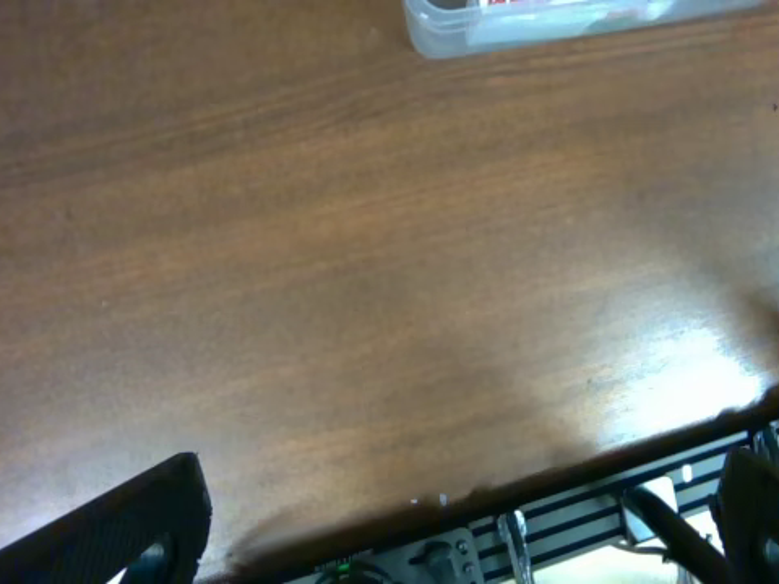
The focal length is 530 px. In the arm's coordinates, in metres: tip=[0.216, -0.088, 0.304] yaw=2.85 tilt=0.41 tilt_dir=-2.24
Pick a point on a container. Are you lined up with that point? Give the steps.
Container: at (456, 26)
Going straight down, the gripper lands at: (399, 305)
Error right in the picture ≈ 0.031 m
Error up in the picture ≈ 0.178 m
Picture right, in the arm's axes = (cos(yaw), sin(yaw)) = (cos(2.85), sin(2.85)) = (-0.958, 0.287)
Picture up, in the arm's axes = (-sin(yaw), cos(yaw)) = (-0.287, -0.958)
Move = error right × picture right + error up × picture up = 0.031 × (-0.958, 0.287) + 0.178 × (-0.287, -0.958) = (-0.081, -0.162) m
New position = tip + move = (0.216, -0.088) + (-0.081, -0.162) = (0.135, -0.250) m
Distance to move = √((-0.081)² + (-0.162)²) = 0.181 m
Lined up (within 0.02 m)? 0.181 ≥ 0.02, so no
